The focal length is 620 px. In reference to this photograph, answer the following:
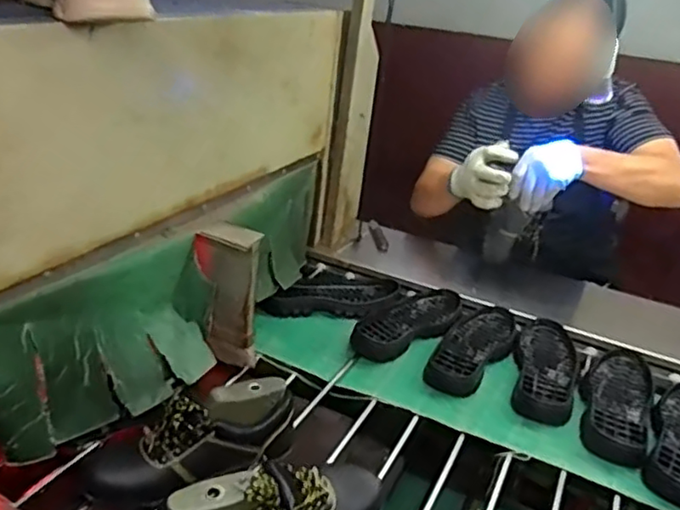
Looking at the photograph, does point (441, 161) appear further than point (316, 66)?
Yes

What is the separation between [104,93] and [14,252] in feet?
0.667

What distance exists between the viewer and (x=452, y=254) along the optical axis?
64.03 inches

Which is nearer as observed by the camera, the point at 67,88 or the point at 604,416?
the point at 67,88

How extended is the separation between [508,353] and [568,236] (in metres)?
0.660

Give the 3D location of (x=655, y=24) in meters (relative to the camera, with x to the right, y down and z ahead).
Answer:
(1.142, -0.838, 2.336)

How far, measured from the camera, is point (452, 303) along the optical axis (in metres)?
1.218

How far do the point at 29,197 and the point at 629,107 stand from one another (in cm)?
121.1

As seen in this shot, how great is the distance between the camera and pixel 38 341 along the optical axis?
692mm

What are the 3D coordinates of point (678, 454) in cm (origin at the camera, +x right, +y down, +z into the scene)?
(47.2, 27.9, 90.2)

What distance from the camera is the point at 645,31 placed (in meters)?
2.362

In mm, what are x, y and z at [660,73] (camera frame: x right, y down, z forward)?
(1197, -679, 2410)

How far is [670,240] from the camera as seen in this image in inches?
91.72

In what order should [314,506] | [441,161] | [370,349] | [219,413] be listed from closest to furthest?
[314,506] → [219,413] → [370,349] → [441,161]

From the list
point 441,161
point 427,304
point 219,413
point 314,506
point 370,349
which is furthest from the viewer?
point 441,161

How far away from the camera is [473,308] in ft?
3.938

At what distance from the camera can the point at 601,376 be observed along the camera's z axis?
108.4 cm

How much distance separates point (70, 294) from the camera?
2.361ft

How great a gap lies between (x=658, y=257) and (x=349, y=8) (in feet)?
5.623

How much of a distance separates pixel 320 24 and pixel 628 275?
1824 mm

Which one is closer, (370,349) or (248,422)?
(248,422)

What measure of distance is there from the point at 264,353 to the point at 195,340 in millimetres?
170

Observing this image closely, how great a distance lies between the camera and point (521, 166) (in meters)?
1.183
